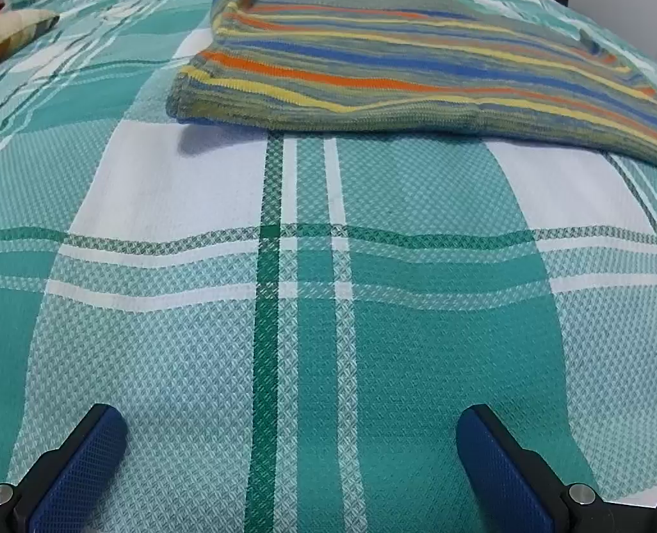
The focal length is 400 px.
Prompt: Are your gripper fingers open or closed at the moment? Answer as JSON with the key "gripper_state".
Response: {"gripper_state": "open"}

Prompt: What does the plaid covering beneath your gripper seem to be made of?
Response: Woven fabric, possibly cotton

Prompt: how far between the surface at (485, 27) and the surface at (231, 421)
In cm, please. Number only.
Response: 41.0

Prompt: what is distance between the surface at (280, 33) and the surface at (104, 313)
In cm, please. Number only.
Response: 22.2

Prompt: Distance from the surface at (96, 304) to the striped knit garment at (422, 65) in cm? Number only.
Response: 22.9

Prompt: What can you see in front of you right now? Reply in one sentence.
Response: Between my two gripper fingers I see a green and white plaid cloth spread over what looks like a bed, with a multicoloured striped knit item lying on it and a bit of a checked item in the far left corner.

